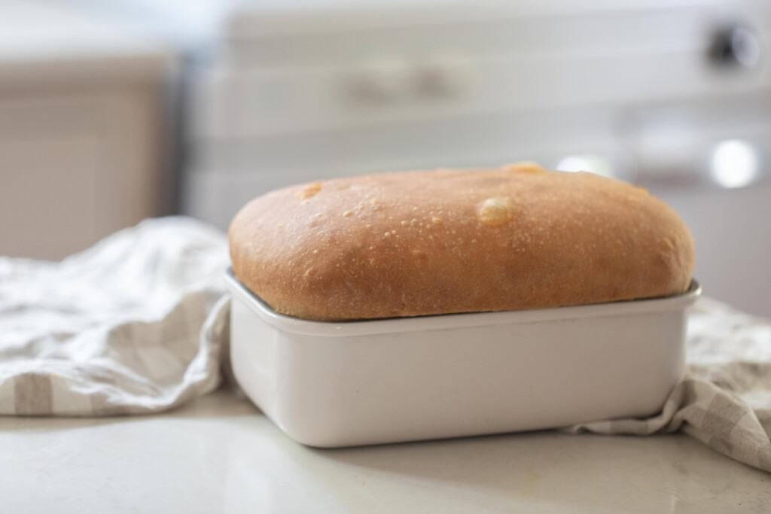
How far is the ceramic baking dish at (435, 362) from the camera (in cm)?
100.6
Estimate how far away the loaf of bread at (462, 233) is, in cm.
100.1
